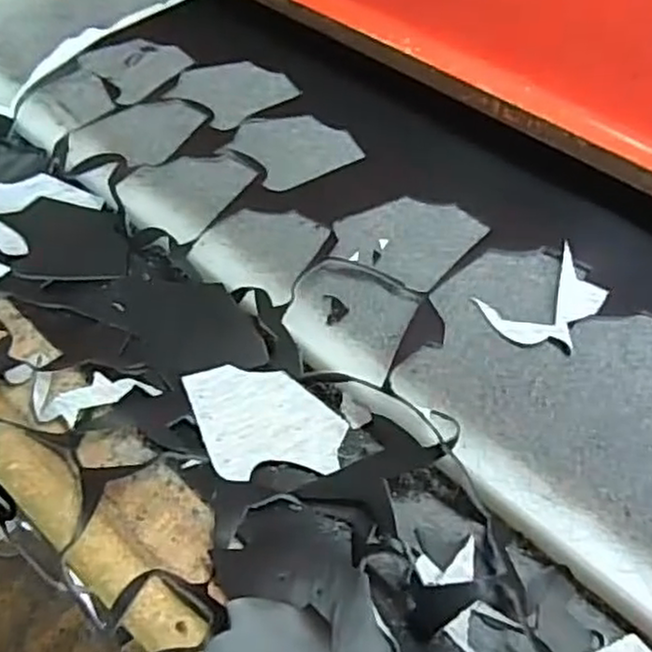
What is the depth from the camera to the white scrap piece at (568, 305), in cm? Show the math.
Opposite edges: (482, 315), (569, 244)
Physical size parallel to the image plane ≈ 9.2 cm
Size in pixels = √((569 - 482)² + (315 - 244)²) = 112 px
Focal length ≈ 700 px
Depth = focal length · physical size / size in pixels = 700 · 9.2 / 112 = 57.5 cm
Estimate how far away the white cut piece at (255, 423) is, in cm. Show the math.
Opposite edges: (196, 423), (348, 423)
Physical size parallel to the image plane ≈ 12.1 cm
Size in pixels = 348 - 196 = 152 px
Depth = focal length · physical size / size in pixels = 700 · 12.1 / 152 = 55.7 cm
